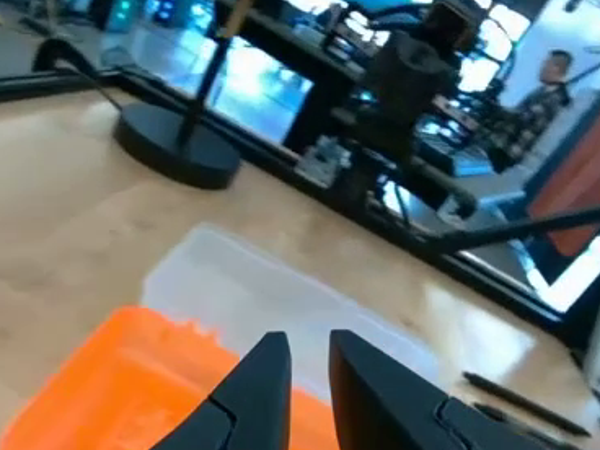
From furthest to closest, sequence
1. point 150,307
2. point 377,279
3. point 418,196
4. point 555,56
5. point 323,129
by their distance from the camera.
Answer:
1. point 555,56
2. point 323,129
3. point 418,196
4. point 377,279
5. point 150,307

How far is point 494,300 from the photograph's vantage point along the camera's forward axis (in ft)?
2.467

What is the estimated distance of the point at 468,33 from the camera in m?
0.534

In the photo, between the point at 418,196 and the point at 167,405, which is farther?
the point at 418,196

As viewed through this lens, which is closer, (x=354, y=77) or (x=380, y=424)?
(x=380, y=424)

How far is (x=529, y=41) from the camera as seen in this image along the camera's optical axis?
4.273 metres

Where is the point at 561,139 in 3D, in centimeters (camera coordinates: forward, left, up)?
(430.9, -202.3, 65.8)

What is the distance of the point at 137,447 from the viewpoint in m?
0.249

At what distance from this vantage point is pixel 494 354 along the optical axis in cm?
59.1

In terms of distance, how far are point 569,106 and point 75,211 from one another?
4.542 m

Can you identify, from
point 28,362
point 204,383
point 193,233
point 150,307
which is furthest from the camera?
point 193,233

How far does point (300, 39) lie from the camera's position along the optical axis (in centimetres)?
118.9

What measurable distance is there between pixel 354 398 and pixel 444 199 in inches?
38.62

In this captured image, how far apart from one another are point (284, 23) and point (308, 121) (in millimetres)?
244

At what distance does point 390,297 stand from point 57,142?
0.382 m

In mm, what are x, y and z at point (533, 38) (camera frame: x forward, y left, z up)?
(4262, -1777, 1422)

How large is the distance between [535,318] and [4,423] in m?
0.699

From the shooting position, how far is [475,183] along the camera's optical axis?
1.123 metres

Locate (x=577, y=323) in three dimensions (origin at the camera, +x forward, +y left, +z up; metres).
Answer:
(0.745, -0.379, -0.136)

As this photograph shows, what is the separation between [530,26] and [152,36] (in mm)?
3103

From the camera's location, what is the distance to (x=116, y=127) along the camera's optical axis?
1.912 ft

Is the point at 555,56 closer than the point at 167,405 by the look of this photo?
No

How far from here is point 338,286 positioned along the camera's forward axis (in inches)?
21.46
